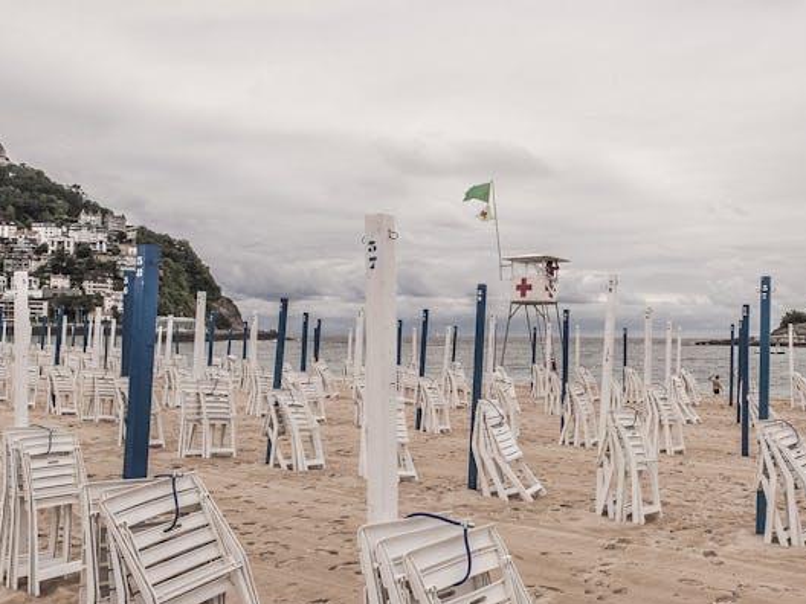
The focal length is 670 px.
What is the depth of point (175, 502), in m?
2.96
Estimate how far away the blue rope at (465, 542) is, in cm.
260.5
